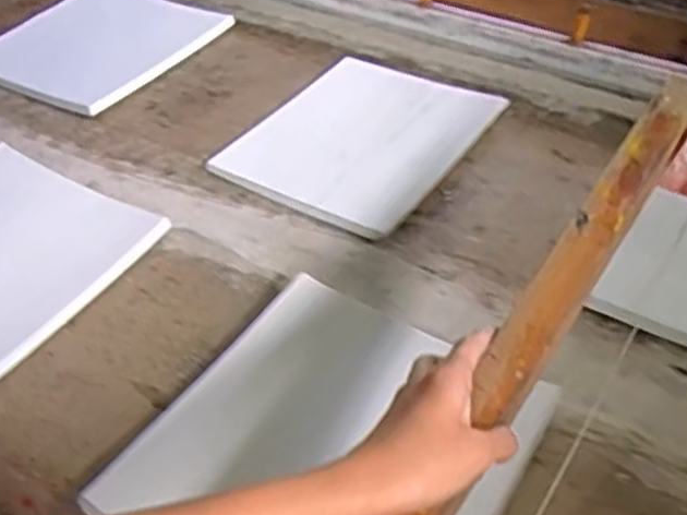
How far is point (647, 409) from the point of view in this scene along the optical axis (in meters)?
0.60

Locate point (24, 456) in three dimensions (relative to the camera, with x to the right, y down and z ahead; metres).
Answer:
(-0.232, 0.144, 0.530)

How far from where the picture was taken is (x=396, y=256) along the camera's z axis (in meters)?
0.72

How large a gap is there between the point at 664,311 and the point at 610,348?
1.94 inches

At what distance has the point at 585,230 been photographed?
49.3 cm

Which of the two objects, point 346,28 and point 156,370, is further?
point 346,28

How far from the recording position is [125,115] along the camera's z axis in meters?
0.89

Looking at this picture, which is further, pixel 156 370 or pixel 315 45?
pixel 315 45

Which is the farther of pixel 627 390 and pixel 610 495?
pixel 627 390

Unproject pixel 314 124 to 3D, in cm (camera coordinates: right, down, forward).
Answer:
(-3.4, -14.0, 85.6)

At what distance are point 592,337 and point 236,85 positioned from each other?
1.700 ft

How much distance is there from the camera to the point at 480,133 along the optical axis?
868mm

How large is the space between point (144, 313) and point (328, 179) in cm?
24.1

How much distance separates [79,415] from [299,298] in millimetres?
201

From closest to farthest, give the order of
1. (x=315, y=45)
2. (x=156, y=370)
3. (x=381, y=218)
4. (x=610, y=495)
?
(x=610, y=495) → (x=156, y=370) → (x=381, y=218) → (x=315, y=45)

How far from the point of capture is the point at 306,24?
3.512 feet

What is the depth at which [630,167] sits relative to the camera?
52.9 centimetres

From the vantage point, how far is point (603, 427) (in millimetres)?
584

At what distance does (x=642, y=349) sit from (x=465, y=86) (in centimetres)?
42.5

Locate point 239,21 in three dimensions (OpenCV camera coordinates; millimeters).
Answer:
(-142, -310, 1060)

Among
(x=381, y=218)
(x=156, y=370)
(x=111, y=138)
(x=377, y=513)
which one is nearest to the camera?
(x=377, y=513)

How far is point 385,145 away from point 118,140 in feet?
0.97

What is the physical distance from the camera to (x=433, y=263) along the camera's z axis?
0.72m
